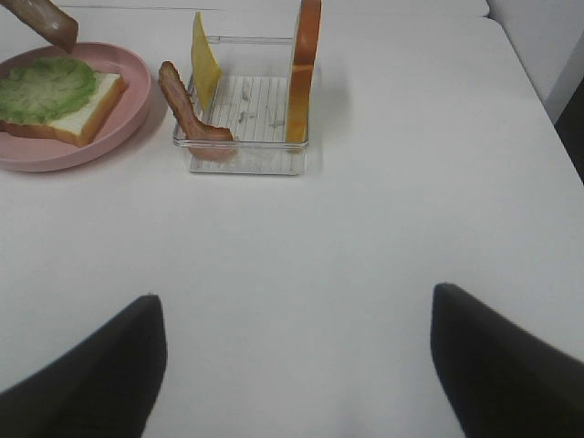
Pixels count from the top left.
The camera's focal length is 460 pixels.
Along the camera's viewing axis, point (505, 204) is 45.1cm out.
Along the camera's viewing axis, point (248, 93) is 56.2cm out.
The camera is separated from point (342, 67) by 59.6cm.
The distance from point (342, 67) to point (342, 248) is 28.2cm.
